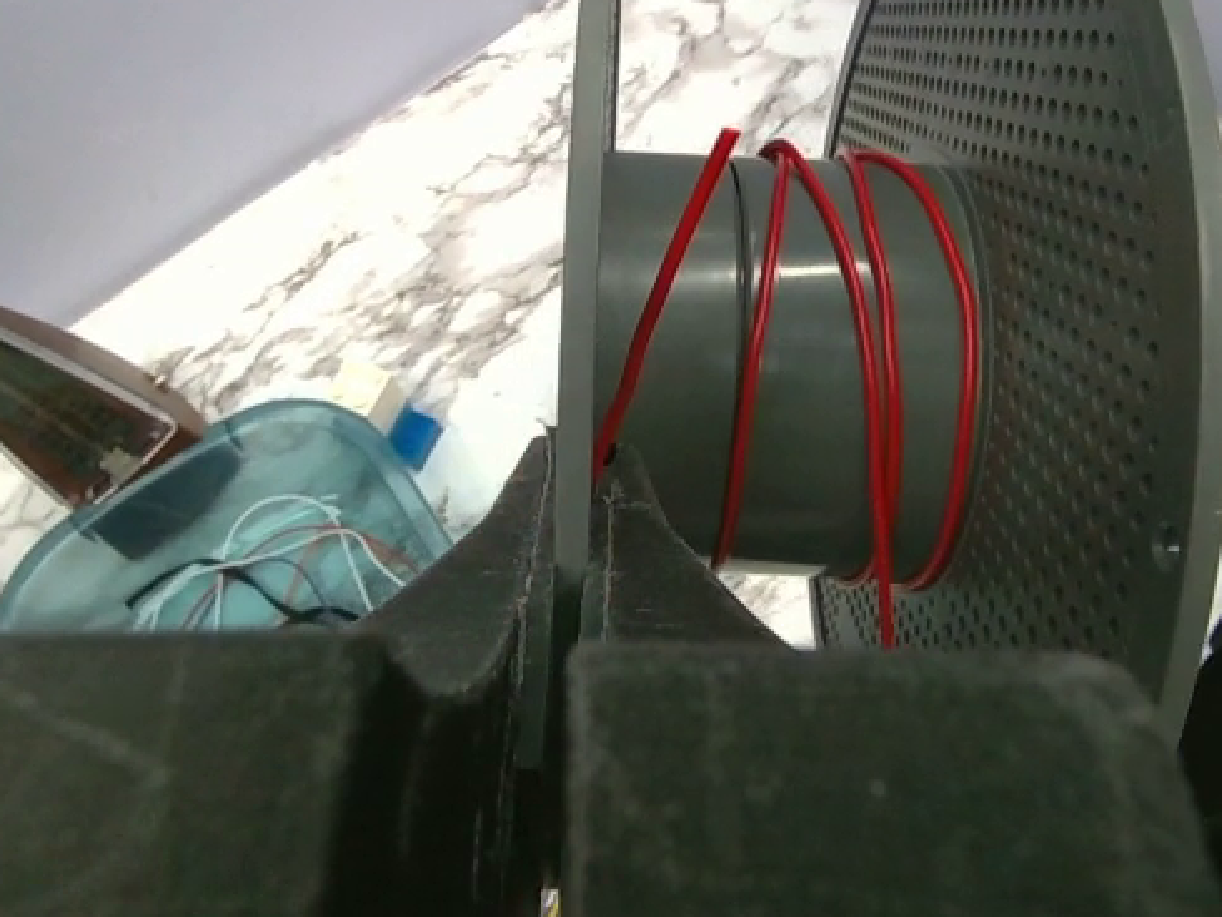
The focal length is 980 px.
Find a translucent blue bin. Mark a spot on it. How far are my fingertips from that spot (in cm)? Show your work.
Where the fingertips would meet: at (588, 459), depth ≈ 14.9 cm
Translucent blue bin: at (286, 522), depth ≈ 63.6 cm
Forward = object depth - fingertip depth = 63.6 - 14.9 = 48.7 cm
Right of the fingertips ≈ -21.7 cm
Down from the fingertips ≈ 10.3 cm
Distance = √(forward² + right² + down²) = √(48.7² + (-21.7)² + 10.3²) = 54.3 cm
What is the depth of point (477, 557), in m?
0.096
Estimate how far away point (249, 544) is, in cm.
63.0
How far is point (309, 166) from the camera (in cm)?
77.0
